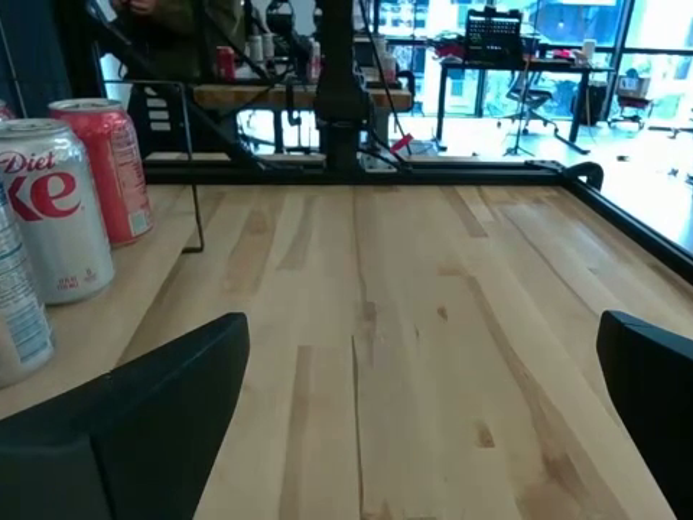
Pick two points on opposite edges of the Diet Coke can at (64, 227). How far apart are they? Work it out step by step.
Real span ≈ 12.5 cm
Endpoints: (23, 120), (91, 295)
Apparent span = √((91 - 23)² + (295 - 120)²) = 188 px
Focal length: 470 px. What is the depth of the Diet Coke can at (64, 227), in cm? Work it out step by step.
Distance from the camera = focal length · real span / apparent span = 470 · 12.5 / 188 = 31.2 cm
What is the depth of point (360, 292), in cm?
46.6
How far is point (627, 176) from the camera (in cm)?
396.1
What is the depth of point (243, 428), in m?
0.307
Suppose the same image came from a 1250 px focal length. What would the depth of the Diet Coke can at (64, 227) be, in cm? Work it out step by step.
Distance from the camera = focal length · real span / apparent span = 1250 · 12.5 / 188 = 83.1 cm
